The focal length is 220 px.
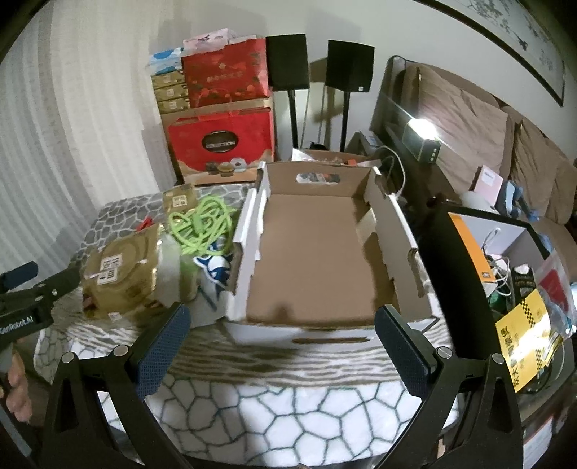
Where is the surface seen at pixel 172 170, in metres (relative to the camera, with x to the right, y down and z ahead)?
(-0.423, -0.264, 0.744)

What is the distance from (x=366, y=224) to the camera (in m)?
0.308

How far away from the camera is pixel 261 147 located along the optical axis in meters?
0.644

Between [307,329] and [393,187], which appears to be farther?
[393,187]

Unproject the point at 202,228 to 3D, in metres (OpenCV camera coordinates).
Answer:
(-0.099, -0.014, 0.260)

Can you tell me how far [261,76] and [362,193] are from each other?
0.515 m

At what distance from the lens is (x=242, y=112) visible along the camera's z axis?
0.578 meters

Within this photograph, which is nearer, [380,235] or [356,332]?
[356,332]

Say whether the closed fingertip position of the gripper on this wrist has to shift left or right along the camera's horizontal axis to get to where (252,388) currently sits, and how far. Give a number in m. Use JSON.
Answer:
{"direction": "left", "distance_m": 0.029}

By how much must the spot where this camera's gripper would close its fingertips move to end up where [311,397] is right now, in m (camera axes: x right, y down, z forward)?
(0.024, 0.102, 0.030)

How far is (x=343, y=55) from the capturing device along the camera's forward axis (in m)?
0.603

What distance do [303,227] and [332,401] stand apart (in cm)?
22.0

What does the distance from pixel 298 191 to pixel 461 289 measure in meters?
0.283

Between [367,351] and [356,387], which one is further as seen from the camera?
[367,351]

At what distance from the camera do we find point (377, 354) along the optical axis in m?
0.184

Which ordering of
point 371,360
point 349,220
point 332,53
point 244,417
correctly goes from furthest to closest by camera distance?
1. point 332,53
2. point 349,220
3. point 371,360
4. point 244,417

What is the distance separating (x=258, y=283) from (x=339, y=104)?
1012 millimetres

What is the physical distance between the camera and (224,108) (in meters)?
0.605

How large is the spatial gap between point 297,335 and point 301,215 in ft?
0.645

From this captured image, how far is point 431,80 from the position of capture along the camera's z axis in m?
0.561

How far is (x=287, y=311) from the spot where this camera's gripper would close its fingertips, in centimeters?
9.8

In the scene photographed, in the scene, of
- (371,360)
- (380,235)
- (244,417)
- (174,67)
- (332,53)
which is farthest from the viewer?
(332,53)

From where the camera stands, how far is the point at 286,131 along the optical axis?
964mm

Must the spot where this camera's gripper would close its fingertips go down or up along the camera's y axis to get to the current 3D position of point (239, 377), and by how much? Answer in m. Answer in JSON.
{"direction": "down", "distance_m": 0.089}

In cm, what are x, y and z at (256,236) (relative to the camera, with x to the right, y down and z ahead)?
(-3.2, -0.4, 26.8)

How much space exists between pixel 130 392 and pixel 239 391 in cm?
15.1

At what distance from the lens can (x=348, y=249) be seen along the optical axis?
276mm
